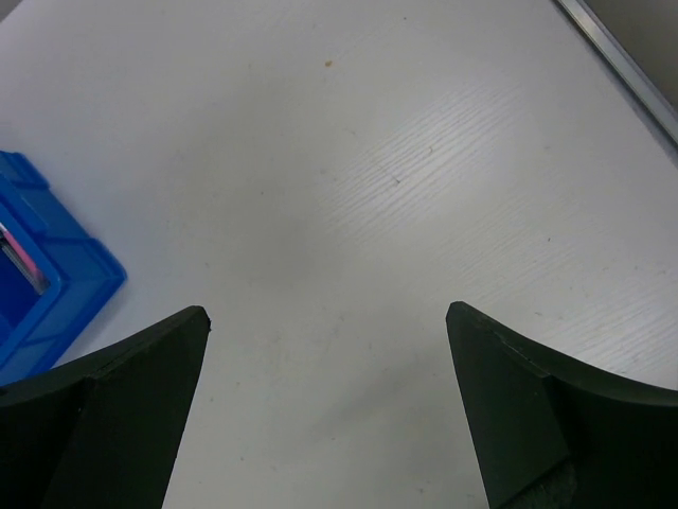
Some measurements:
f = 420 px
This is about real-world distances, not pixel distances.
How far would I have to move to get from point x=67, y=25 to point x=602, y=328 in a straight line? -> 57.0 cm
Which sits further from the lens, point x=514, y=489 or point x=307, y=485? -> point x=307, y=485
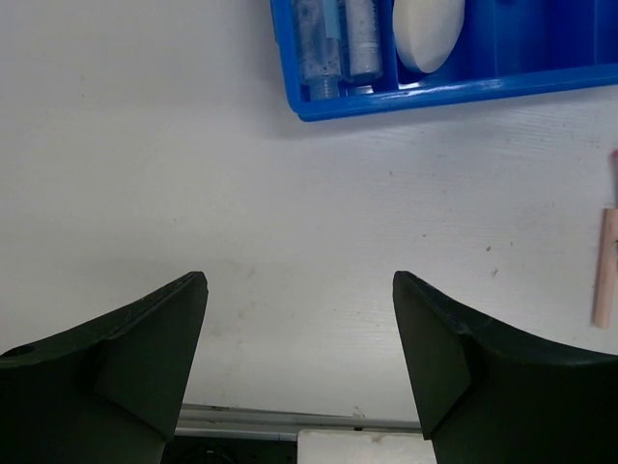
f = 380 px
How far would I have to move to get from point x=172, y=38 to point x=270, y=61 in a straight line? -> 9.8 cm
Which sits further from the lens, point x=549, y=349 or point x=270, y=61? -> point x=270, y=61
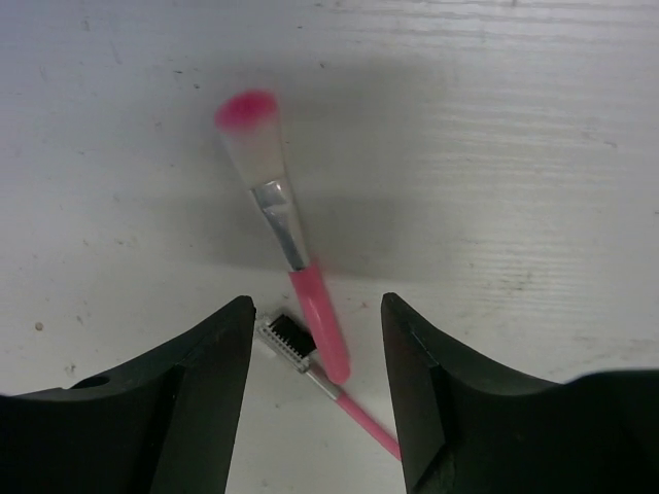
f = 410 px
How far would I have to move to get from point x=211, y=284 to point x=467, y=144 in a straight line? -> 11.4 cm
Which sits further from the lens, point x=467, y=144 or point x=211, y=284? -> point x=211, y=284
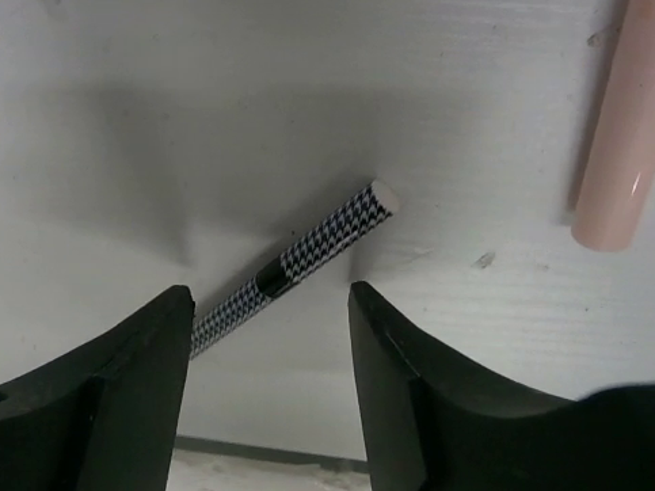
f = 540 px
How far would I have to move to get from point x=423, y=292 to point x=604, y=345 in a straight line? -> 5.5 cm
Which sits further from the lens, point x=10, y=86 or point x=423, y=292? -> point x=423, y=292
